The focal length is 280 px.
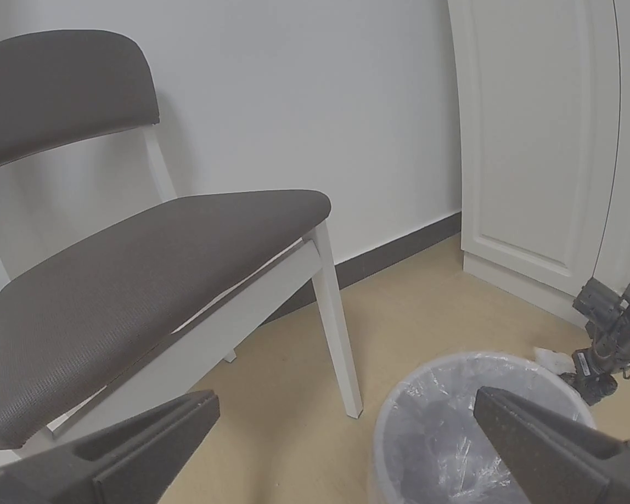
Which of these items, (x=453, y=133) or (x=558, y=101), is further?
(x=453, y=133)

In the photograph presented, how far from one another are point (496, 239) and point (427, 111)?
1.615ft

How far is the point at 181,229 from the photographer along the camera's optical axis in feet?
0.997

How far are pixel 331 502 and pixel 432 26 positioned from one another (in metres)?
1.285

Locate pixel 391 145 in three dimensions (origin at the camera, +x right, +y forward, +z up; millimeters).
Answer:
(234, 837, 336)

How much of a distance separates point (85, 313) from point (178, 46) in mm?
623

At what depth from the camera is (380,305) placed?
81.1 centimetres

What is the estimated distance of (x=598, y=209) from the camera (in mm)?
404

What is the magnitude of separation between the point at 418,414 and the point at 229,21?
833 mm

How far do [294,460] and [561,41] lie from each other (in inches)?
37.43

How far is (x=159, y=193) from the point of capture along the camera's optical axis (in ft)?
1.735

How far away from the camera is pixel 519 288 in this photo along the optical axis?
26.26 inches

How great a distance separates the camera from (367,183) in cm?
84.6

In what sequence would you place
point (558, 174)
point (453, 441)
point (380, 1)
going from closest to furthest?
point (453, 441), point (558, 174), point (380, 1)

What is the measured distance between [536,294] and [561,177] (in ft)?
1.065

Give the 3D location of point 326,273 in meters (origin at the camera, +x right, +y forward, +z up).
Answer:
(0.014, 0.369, -0.028)

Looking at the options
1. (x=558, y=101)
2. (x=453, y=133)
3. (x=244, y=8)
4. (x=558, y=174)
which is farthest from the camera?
(x=453, y=133)

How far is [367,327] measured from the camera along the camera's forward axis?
2.424ft

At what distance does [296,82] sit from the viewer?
0.657 metres

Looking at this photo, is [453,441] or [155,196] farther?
[155,196]

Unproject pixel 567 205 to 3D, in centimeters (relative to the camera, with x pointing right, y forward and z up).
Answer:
(54.1, 46.8, 10.1)

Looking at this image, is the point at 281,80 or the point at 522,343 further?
the point at 281,80

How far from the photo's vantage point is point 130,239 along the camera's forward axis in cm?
31.9
